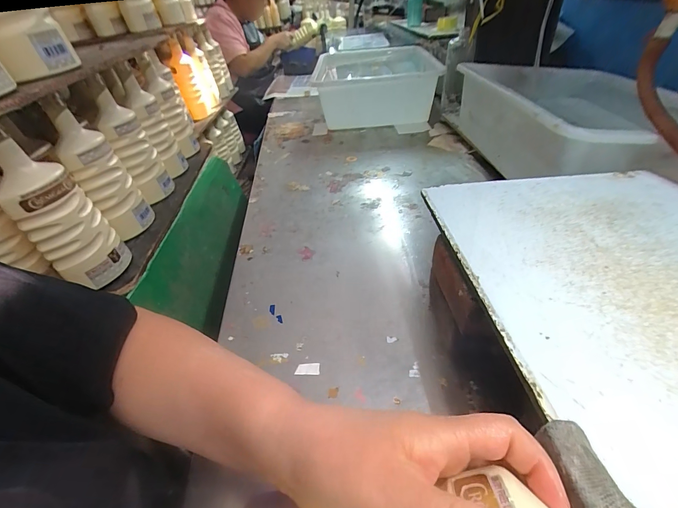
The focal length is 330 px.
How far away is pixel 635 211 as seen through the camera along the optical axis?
0.383 meters

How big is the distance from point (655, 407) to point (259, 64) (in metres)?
1.334

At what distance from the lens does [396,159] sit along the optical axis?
79.4 centimetres

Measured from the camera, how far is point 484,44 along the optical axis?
36.21 inches

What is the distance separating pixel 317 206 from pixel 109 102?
0.400m

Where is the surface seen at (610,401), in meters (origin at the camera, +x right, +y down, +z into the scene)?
(0.181, 0.099, 0.217)

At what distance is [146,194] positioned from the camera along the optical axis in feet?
2.145

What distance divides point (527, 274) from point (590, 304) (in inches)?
2.18

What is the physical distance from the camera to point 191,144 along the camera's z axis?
0.811m

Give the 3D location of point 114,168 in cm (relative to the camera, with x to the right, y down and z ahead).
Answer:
(-36.7, -13.9, 53.1)

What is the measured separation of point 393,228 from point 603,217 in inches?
11.93

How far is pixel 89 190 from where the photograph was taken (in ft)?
1.685

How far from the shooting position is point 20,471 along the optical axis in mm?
174

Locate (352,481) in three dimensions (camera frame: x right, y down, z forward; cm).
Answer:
(0.6, 10.6, 15.1)

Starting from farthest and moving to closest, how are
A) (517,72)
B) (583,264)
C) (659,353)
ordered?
(517,72)
(583,264)
(659,353)

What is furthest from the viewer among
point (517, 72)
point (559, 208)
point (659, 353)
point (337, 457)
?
point (517, 72)

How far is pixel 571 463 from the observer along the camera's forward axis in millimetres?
164

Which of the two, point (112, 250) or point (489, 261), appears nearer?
point (489, 261)

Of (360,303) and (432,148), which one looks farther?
(432,148)

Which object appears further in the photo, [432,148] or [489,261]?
[432,148]

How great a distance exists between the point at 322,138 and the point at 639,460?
34.11 inches

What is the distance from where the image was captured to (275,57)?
1154 millimetres

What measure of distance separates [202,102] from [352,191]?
0.574 m
